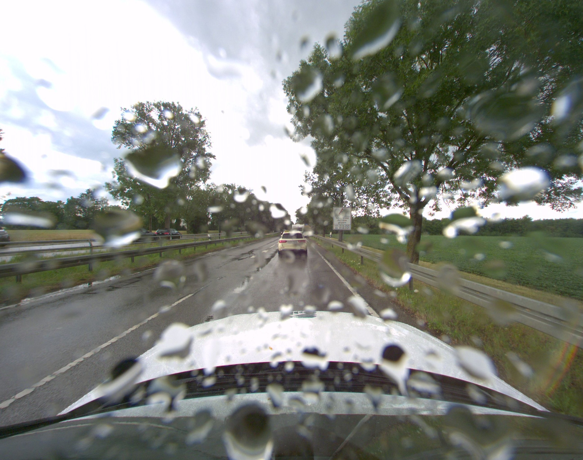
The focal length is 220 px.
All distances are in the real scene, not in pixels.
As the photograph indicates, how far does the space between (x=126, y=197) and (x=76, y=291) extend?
32426 millimetres

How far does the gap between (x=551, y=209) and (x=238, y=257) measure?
12.7 metres

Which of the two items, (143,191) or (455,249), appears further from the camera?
(143,191)

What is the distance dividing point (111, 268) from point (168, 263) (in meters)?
2.70

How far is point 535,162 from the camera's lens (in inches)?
248

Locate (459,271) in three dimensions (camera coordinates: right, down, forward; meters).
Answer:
(10.55, 2.72, 14.07)

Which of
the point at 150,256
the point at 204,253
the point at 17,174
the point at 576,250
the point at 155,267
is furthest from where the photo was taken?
the point at 576,250

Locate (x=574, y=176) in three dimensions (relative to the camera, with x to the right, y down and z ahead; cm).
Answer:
(925, -172, 723)

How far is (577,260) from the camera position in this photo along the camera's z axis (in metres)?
19.1

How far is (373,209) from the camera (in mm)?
28379

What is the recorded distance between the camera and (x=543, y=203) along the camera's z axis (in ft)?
22.3

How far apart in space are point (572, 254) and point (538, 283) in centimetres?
2479

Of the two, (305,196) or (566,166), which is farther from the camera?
(305,196)

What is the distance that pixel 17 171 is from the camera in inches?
945

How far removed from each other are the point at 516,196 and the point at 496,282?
4.39 meters

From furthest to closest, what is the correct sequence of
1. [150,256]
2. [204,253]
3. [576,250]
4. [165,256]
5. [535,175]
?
1. [576,250]
2. [204,253]
3. [150,256]
4. [165,256]
5. [535,175]

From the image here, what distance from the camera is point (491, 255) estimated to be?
22.8m

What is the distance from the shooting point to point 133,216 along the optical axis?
3034 centimetres

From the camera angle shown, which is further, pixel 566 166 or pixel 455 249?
pixel 455 249

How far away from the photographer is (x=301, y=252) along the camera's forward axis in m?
12.8

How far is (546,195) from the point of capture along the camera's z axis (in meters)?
6.11

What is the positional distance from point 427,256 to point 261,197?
2271 inches

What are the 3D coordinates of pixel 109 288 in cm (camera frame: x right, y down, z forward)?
(-700, 222, 822)
